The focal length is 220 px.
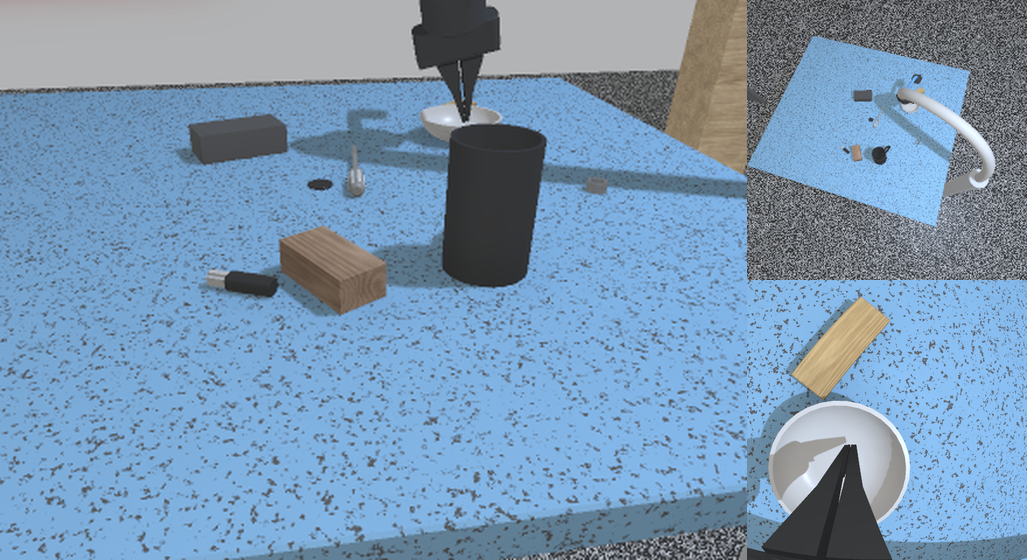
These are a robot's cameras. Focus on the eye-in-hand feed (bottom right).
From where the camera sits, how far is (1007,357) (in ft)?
0.640

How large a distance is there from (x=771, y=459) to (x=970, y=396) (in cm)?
17.0

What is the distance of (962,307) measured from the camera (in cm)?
17.7

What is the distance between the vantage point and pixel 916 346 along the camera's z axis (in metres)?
0.171

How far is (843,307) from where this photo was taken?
0.502 feet

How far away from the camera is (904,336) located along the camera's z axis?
0.549ft

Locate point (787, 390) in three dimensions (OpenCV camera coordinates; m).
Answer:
(-0.075, -0.023, 0.150)

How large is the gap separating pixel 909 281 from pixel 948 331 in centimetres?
5.7

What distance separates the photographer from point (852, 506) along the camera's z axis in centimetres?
9.4

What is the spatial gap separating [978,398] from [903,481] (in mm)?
106

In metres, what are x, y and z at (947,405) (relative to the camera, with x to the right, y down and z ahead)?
(0.052, -0.013, 0.183)

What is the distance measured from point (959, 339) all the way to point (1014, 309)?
96 mm

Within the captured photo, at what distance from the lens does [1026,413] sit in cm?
21.0

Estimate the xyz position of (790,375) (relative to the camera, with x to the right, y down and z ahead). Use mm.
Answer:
(-72, -33, 150)

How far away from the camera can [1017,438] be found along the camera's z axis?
210 millimetres

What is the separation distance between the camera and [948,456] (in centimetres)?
18.9
